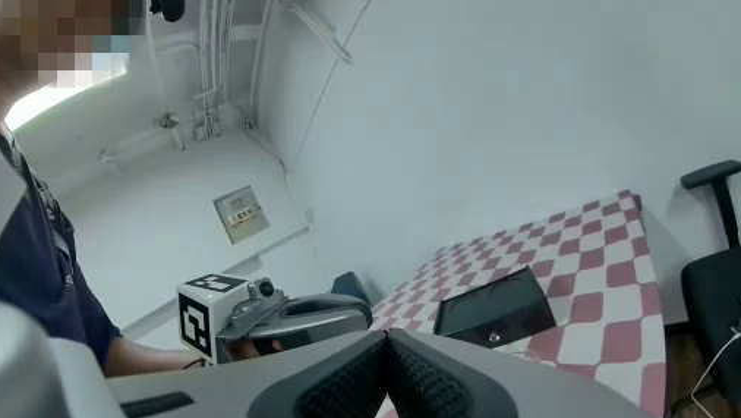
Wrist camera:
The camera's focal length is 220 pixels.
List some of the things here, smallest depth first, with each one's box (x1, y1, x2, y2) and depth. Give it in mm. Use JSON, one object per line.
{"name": "black box", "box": [433, 267, 556, 348], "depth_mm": 386}
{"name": "black office chair", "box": [331, 271, 372, 305], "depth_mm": 2021}

